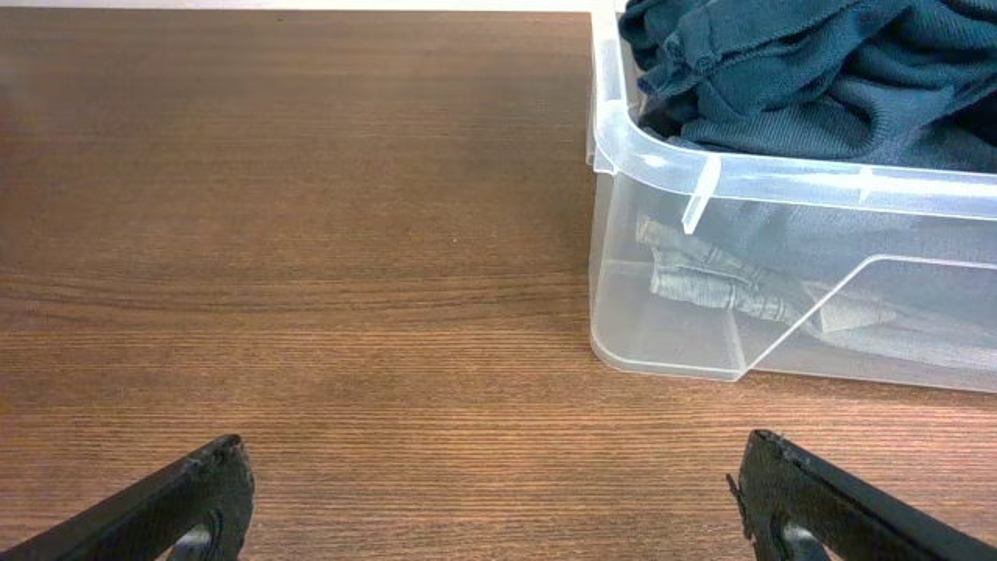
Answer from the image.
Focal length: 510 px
Left or right of the gripper: the container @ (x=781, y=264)?
A. left B. right
Answer: B
the depth at the container?
A. 31.5 cm B. 5.8 cm C. 17.9 cm D. 10.2 cm
Answer: C
